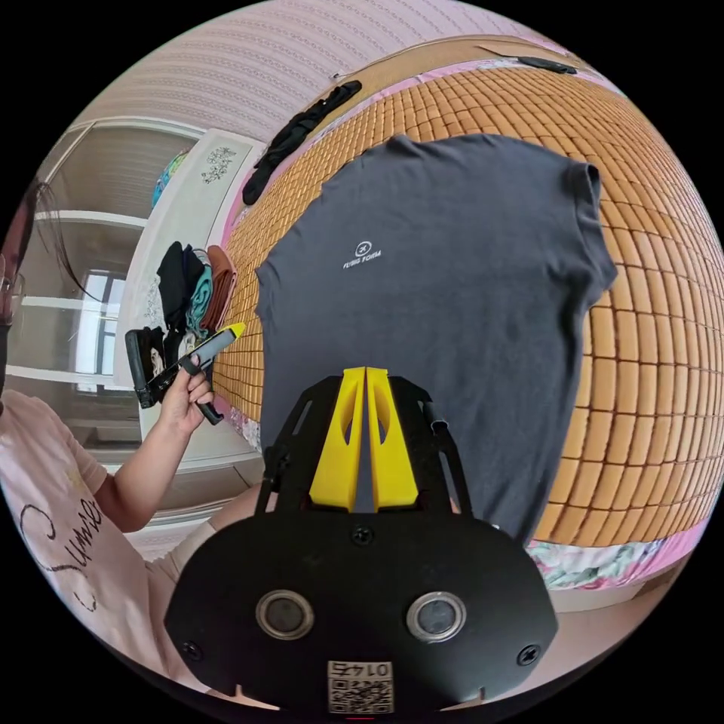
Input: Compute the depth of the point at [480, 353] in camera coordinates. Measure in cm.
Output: Close to 16.1 centimeters.
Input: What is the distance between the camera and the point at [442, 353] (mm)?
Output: About 183 millimeters.
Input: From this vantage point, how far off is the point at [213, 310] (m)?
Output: Somewhere near 0.636 meters.
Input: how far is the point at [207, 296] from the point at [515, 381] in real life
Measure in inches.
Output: Approximately 32.2 inches.
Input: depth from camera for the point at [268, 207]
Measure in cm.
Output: Depth: 55.2 centimeters.
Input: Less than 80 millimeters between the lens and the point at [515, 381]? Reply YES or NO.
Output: NO.
